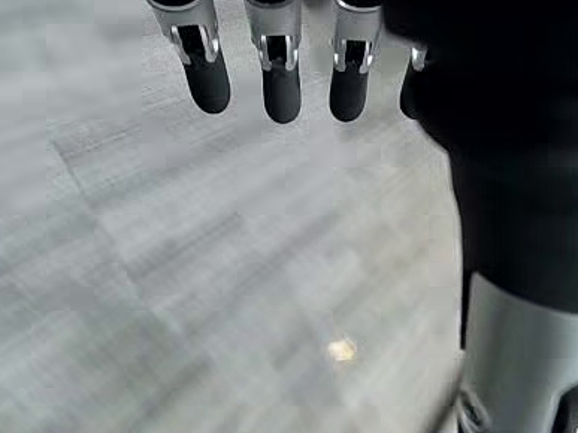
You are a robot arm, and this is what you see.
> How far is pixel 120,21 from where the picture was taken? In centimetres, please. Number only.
66.2
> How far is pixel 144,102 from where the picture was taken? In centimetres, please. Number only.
67.9
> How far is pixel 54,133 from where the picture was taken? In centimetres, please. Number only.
59.9
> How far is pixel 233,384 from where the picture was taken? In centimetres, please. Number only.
76.5
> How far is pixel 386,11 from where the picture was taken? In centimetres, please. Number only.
6.9
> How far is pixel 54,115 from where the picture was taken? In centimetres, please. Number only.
60.0
